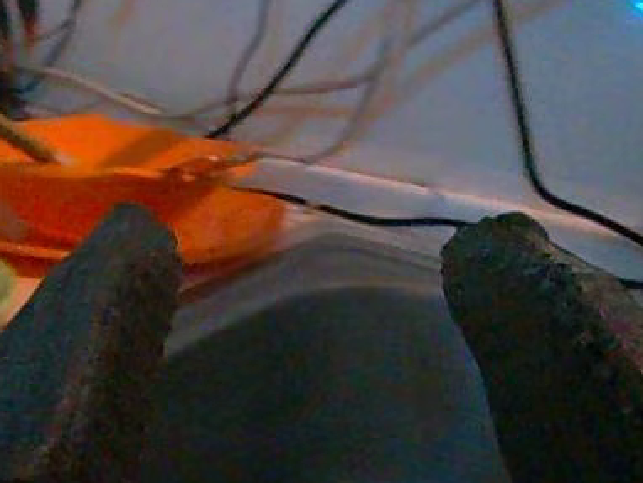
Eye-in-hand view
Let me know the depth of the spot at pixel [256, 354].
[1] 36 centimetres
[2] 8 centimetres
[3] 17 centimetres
1
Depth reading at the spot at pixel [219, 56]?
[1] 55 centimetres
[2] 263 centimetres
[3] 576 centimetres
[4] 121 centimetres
1
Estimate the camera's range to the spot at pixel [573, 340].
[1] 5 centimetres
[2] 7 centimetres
2
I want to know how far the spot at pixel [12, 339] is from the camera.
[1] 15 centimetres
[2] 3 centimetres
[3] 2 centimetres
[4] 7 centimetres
4
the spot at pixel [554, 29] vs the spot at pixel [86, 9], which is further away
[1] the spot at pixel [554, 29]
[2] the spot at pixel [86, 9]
2
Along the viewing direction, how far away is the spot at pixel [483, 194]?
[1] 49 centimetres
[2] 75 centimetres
1
